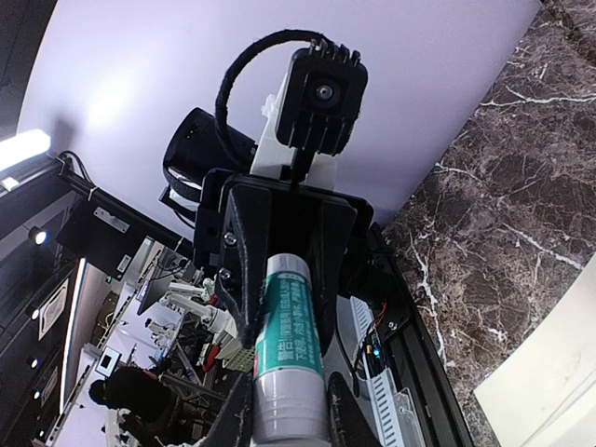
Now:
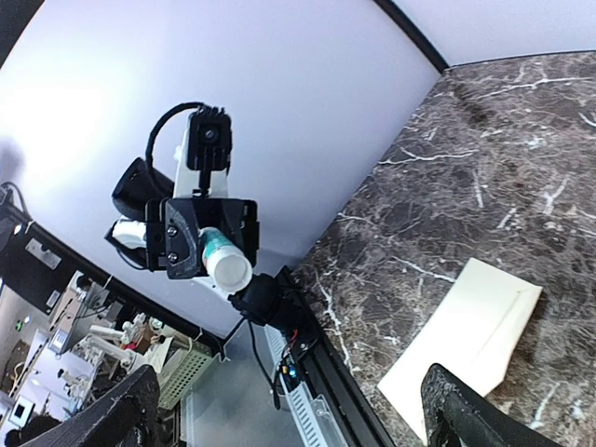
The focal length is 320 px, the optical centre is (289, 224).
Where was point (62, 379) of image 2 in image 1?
[149, 329]
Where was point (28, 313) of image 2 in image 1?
hidden
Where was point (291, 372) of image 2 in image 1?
[376, 352]
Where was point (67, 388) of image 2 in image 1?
[154, 337]
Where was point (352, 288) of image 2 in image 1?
[453, 258]
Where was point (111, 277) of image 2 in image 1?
[182, 238]
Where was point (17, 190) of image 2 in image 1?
[76, 158]
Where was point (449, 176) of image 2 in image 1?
[571, 125]
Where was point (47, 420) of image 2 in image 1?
[131, 370]
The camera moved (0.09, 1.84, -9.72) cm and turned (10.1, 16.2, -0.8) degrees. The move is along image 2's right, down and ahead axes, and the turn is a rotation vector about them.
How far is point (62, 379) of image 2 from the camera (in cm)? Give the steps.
In image 1: (149, 329)
Lens distortion: too large to triangulate
Depth by eye ≈ 274.5 cm
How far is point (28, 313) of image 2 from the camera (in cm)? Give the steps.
In image 1: hidden, so can't triangulate
Depth by eye ≈ 361.4 cm
